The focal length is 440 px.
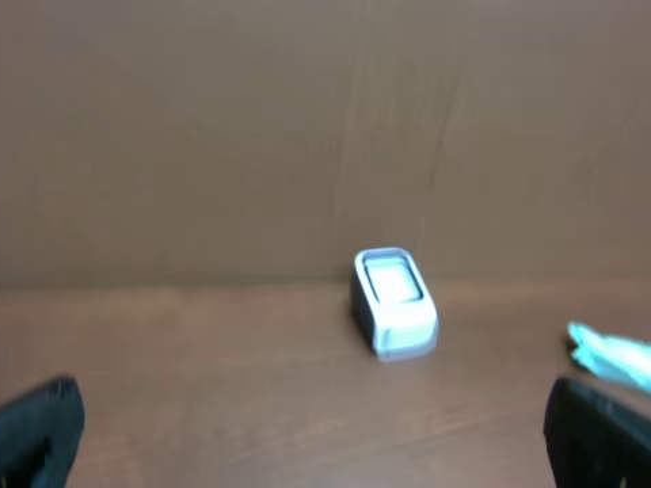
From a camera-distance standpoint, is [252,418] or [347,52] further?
[347,52]

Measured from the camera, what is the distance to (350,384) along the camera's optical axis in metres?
0.541

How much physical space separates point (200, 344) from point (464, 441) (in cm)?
33.8

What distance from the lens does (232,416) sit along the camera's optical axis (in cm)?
48.1

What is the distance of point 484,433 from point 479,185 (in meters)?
0.358

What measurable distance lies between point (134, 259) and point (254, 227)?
18.4 cm

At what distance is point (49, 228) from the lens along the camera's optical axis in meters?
0.592

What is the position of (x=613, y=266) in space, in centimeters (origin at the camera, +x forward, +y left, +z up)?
(82.9, -53.1, -4.2)

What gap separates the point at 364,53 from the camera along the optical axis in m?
0.550

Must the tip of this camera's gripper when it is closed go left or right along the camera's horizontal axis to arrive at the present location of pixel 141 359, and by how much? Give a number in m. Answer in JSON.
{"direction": "left", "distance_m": 0.224}

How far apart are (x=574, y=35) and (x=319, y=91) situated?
1.135 feet

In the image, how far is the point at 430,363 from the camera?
58.6 cm

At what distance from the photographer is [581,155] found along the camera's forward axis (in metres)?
0.689

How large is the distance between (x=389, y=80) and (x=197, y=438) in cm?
48.4

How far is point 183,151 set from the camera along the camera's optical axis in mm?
571

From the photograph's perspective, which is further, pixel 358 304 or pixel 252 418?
pixel 358 304

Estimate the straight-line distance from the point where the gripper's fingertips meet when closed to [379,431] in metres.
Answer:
0.434

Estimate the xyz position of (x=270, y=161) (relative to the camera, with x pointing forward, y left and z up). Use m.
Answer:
(0.601, 0.076, 0.112)

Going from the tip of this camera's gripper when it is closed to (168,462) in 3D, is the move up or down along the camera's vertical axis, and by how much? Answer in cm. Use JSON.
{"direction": "down", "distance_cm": 18.3}

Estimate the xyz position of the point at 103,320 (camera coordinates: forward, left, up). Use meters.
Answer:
(0.586, 0.303, -0.105)

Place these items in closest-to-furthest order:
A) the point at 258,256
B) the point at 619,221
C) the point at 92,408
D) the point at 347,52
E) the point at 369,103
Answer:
the point at 92,408, the point at 347,52, the point at 369,103, the point at 258,256, the point at 619,221

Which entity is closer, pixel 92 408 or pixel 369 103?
pixel 92 408

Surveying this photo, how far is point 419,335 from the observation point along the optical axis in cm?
58.7

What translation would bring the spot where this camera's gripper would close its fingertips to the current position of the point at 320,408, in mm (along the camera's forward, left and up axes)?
(409, 1, -155)

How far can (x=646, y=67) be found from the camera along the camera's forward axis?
24.90 inches

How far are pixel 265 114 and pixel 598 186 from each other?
0.549 meters

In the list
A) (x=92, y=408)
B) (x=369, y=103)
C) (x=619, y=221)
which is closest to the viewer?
(x=92, y=408)
